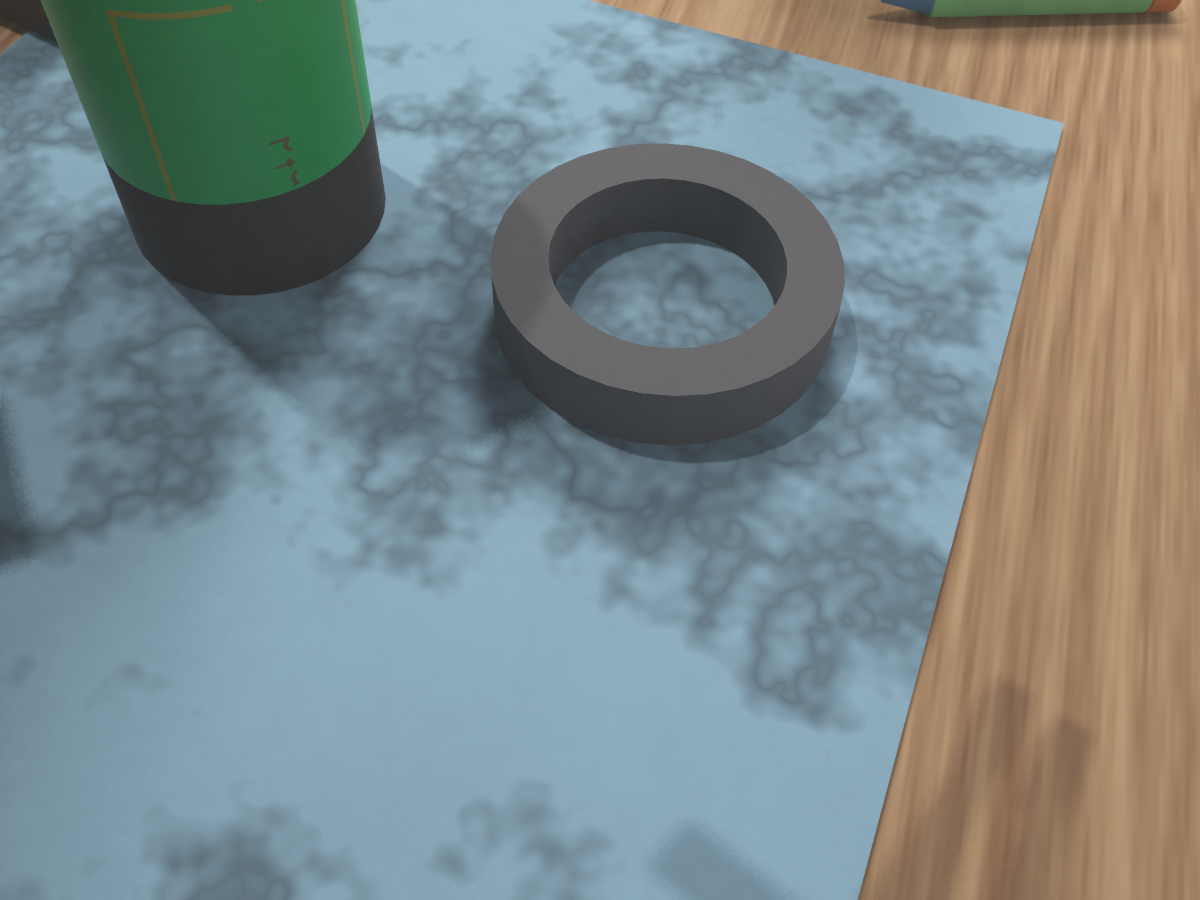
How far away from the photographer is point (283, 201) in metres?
0.368

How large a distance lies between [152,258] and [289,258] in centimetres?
4.9

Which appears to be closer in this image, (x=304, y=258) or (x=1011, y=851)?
(x=1011, y=851)

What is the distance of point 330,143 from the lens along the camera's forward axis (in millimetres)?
366

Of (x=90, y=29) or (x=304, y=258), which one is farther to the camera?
(x=304, y=258)

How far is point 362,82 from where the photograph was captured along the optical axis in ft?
1.228

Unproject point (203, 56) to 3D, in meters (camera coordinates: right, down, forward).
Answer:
(-0.108, -0.107, 0.321)

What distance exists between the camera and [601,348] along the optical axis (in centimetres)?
35.3

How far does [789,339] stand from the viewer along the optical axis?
14.05 inches

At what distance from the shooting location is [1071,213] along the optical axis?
43.3cm

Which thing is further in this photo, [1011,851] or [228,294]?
[228,294]

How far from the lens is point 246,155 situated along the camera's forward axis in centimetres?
35.0

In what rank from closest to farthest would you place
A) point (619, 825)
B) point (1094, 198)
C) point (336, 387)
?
point (619, 825)
point (336, 387)
point (1094, 198)

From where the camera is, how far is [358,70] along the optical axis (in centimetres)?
36.9

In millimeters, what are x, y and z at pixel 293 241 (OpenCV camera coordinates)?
(-99, -67, 382)

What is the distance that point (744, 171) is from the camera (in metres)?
0.402

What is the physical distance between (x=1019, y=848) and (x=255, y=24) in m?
0.293

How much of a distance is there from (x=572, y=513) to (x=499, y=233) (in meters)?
0.098

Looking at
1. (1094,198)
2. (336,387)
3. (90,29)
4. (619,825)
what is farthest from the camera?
(1094,198)

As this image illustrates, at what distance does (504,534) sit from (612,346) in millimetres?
65

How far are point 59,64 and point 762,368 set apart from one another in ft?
1.025

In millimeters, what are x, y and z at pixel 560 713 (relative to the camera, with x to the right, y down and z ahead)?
(-10, 69, 309)

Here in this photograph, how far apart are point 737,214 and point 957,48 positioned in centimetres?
16.3
